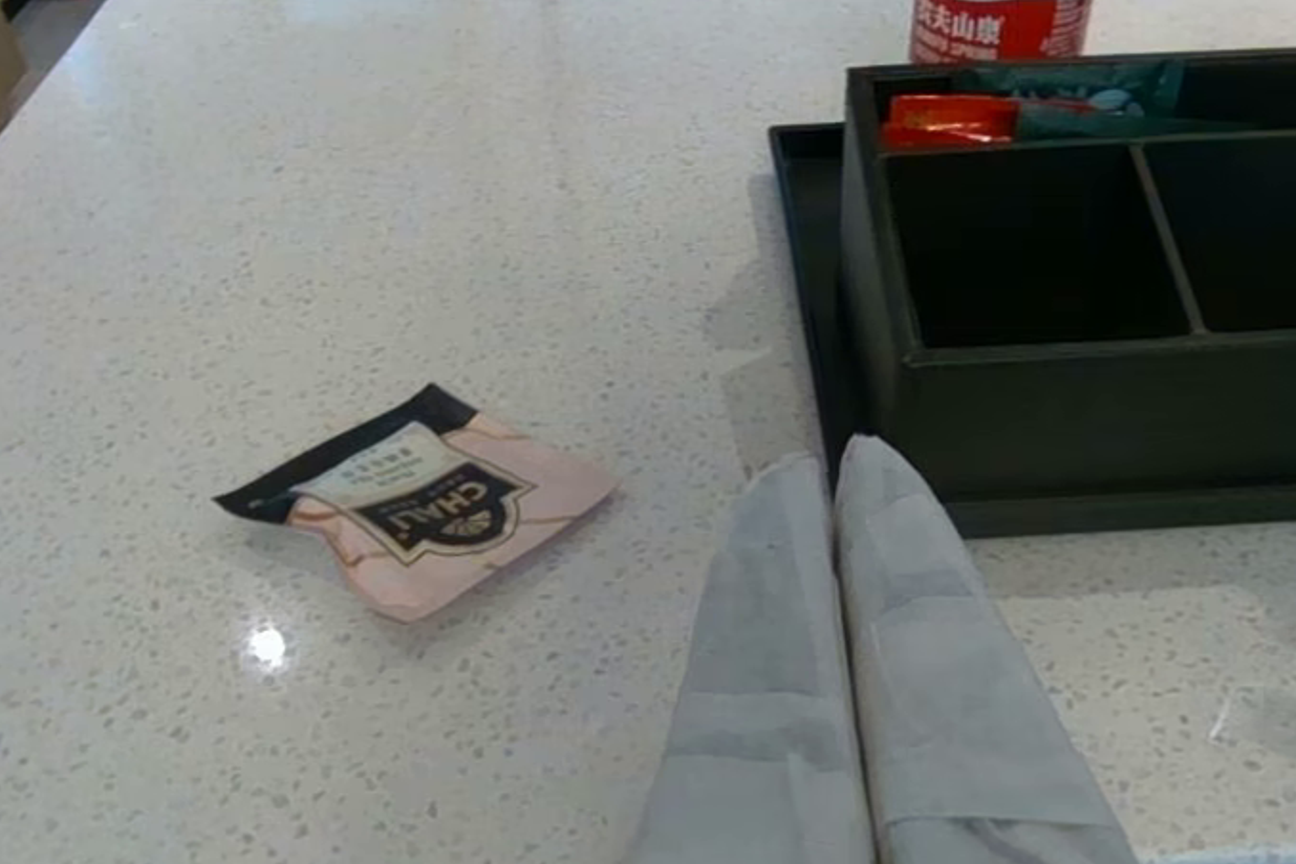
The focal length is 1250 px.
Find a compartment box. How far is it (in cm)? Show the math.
Pixel: (1159, 312)
Endpoints: (1158, 139), (1174, 484)
Apparent size = √((1174 − 1158)² + (484 − 139)²) = 345 px
Real size ≈ 10.7 cm
Distance = focal length × real size ÷ apparent size = 1250 × 10.7 ÷ 345 = 38.8 cm
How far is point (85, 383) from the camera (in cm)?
44.3
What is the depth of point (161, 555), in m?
0.381
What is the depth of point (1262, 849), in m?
0.299
